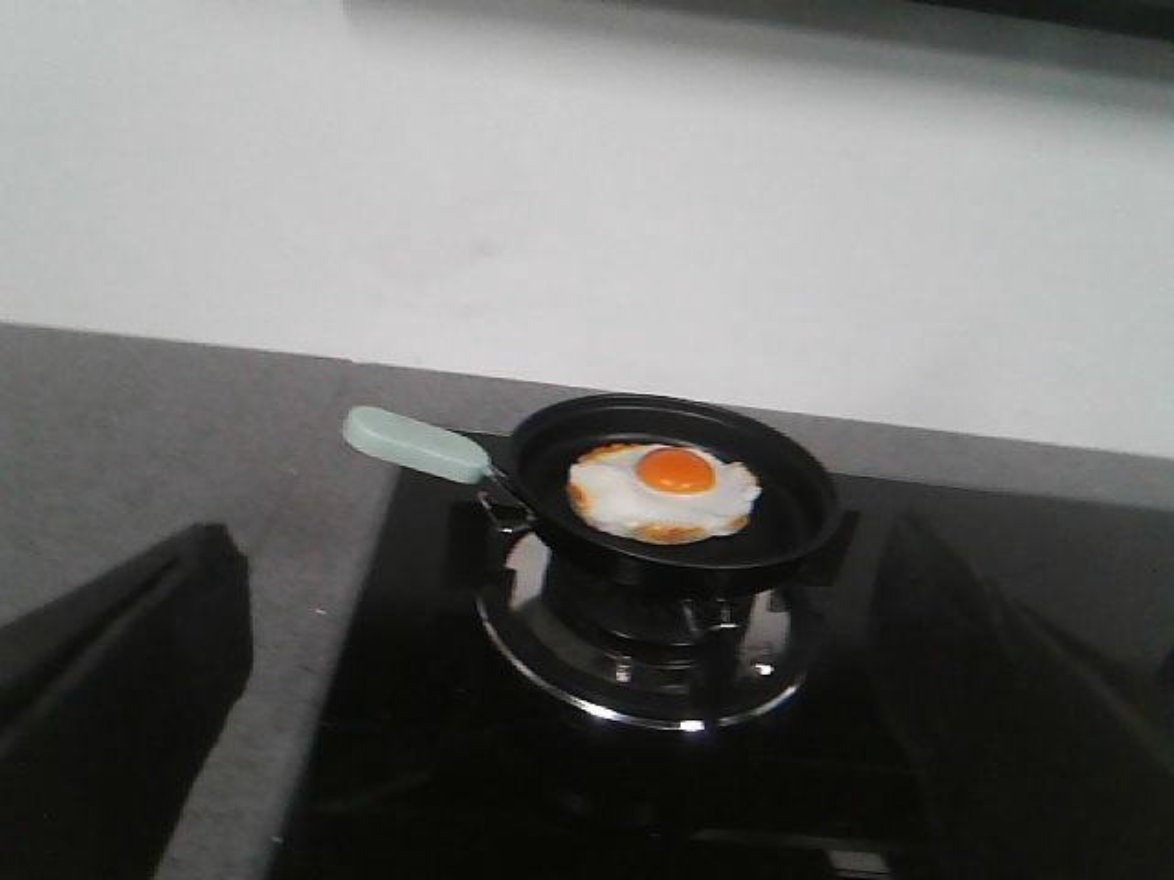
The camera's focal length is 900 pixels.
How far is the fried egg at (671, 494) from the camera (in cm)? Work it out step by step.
Physical size ≈ 9.9 cm
Opposite edges: (569, 494), (758, 494)
Apparent size = 758 − 569 = 189 px
Distance from the camera = focal length × physical size ÷ apparent size = 900 × 9.9 ÷ 189 = 47.1 cm
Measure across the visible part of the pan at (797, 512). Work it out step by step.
Physical size ≈ 22.7 cm
Opposite edges: (346, 435), (835, 527)
Apparent size = √((835 − 346)² + (527 − 435)²) = 498 px
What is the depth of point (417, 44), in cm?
60.6
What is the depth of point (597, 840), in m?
0.350
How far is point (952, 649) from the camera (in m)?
0.088
